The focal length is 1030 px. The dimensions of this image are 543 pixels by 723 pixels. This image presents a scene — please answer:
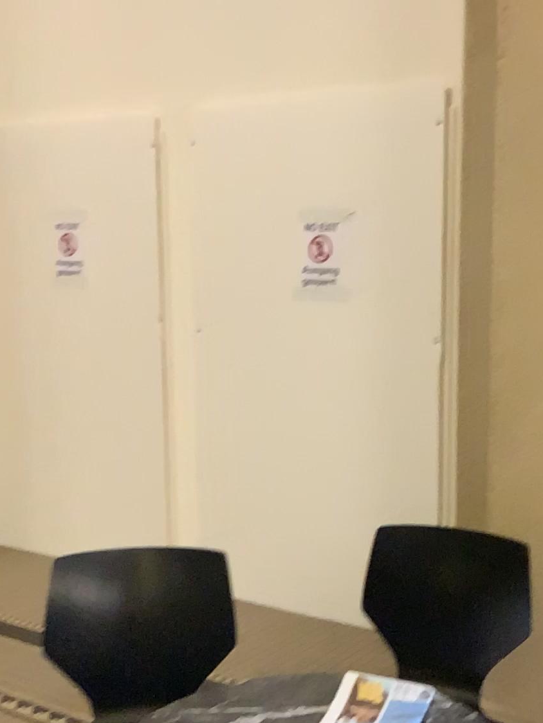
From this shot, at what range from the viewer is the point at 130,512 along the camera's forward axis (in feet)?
15.9

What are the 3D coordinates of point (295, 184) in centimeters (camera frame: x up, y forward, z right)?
(69, 412, 10)

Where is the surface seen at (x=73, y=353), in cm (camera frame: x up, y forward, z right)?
(3, 500, -94)

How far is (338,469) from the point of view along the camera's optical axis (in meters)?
4.11

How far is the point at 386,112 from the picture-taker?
12.7ft

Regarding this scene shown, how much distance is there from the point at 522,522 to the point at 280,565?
1838 millimetres

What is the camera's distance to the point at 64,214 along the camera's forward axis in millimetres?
4949

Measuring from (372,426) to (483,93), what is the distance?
5.53ft

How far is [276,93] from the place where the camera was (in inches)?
164

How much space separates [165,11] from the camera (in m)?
4.48

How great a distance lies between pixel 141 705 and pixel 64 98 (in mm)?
3276

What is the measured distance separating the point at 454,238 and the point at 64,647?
1.81 meters

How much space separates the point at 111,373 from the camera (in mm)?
4832

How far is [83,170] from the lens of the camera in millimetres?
4836

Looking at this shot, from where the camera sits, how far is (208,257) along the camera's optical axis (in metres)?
4.41

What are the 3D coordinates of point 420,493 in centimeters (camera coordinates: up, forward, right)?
(-50, 387, 57)
